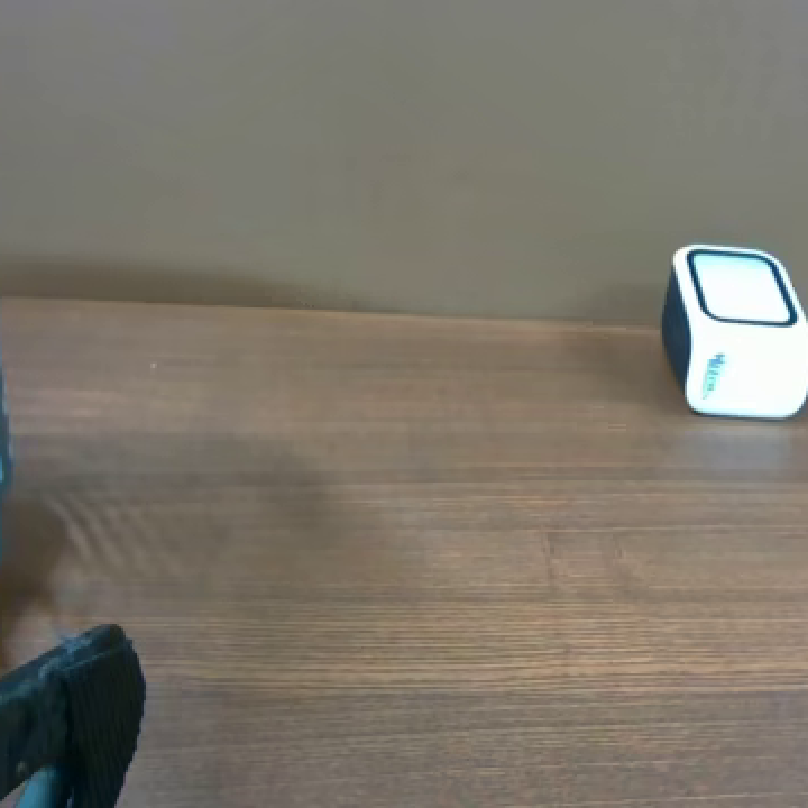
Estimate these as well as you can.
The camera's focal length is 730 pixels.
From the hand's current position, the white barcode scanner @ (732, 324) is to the right.
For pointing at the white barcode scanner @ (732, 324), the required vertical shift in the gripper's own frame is down.
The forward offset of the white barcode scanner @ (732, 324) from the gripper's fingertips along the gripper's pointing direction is 0.406 meters.
